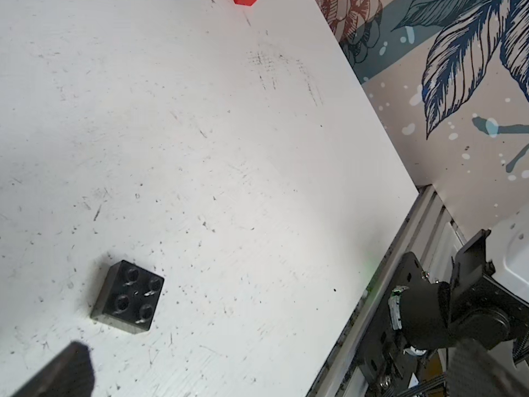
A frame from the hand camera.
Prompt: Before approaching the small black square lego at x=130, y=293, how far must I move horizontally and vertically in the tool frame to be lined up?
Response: Left by 8.6 centimeters, then down by 9.1 centimeters.

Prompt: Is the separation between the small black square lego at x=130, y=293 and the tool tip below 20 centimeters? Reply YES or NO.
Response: YES.

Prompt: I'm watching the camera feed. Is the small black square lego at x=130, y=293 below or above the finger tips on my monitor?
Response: Above.

